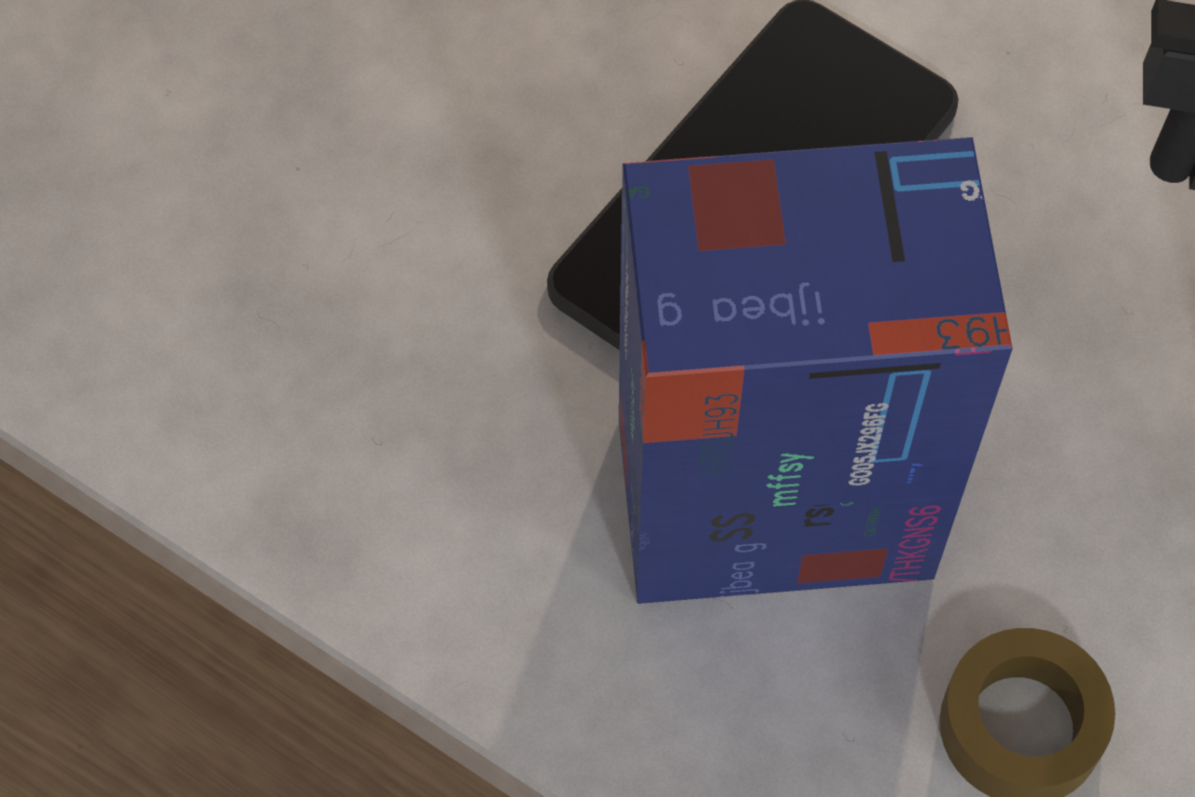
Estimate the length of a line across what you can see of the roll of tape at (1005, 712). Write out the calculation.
Real span ≈ 5.3 cm
Edge pixels: (940, 712), (1115, 712)
Span in pixels = 1115 - 940 = 175 px
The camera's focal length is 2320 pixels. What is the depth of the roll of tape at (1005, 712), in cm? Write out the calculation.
Depth = focal length * real span / span in pixels = 2320 * 5.3 / 175 = 70.3 cm
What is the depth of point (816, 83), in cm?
81.9
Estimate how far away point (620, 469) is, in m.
0.761
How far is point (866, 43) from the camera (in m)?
0.826
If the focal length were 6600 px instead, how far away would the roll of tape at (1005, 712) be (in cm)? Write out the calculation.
Depth = focal length * real span / span in pixels = 6600 * 5.3 / 175 = 199.9 cm
